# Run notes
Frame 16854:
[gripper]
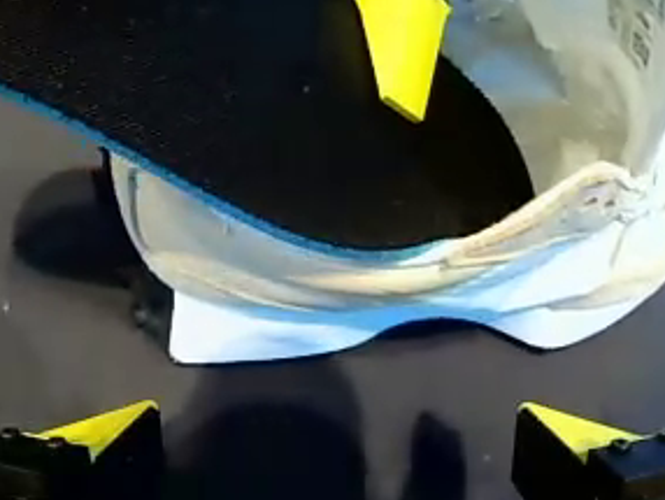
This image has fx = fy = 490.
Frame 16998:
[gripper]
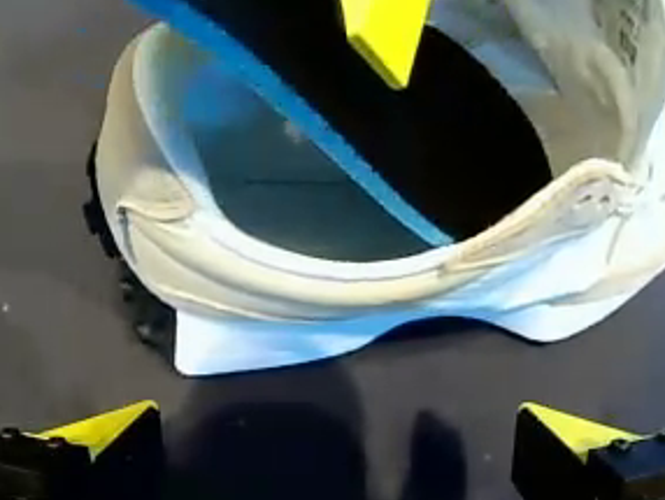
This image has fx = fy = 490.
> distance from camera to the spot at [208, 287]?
12 centimetres
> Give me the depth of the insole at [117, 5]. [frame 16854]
7 centimetres
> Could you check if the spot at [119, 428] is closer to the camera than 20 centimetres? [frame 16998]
Yep
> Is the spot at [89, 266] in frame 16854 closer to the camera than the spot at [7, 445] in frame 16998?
Nope
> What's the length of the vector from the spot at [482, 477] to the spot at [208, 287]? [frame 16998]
14 centimetres
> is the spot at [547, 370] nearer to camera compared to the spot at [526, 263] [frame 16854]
Nope
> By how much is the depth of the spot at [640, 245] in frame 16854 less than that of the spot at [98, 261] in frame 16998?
3 centimetres
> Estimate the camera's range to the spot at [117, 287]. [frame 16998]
20 centimetres
